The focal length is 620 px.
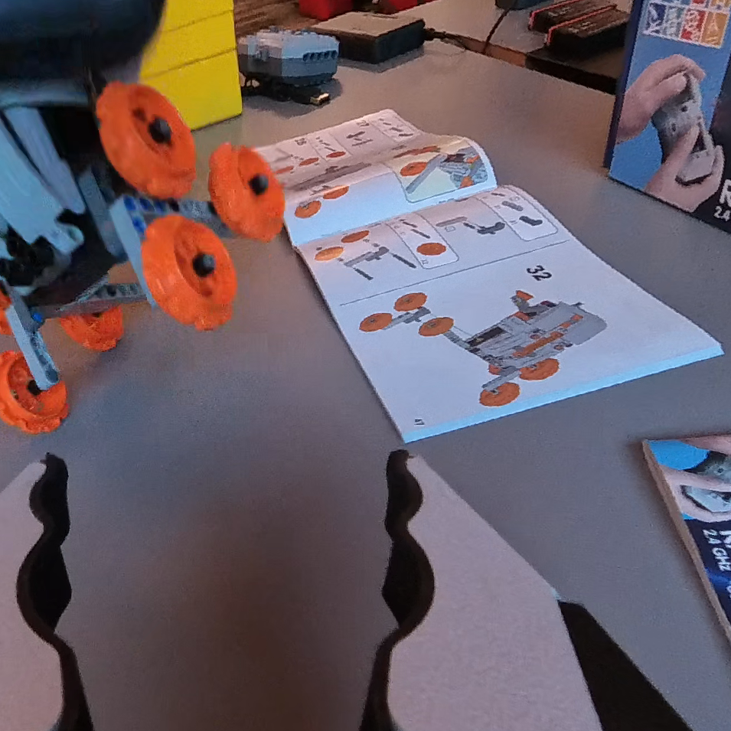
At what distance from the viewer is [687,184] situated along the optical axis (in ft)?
1.177

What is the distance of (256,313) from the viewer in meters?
0.334

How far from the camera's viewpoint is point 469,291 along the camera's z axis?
32.5 cm

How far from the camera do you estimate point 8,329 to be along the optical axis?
26.6 cm

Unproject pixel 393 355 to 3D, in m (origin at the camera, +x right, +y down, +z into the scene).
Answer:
(0.010, -0.002, 0.289)

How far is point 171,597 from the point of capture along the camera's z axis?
189 mm

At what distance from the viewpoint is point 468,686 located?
74mm

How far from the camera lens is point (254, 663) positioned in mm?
169

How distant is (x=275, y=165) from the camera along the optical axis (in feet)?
1.648

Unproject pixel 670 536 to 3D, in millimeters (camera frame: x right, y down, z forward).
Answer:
(90, 54, 202)

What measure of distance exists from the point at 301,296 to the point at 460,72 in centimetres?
35.0

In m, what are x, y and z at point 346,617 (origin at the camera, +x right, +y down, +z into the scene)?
(-0.005, 0.078, 0.182)

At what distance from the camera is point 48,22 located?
94mm
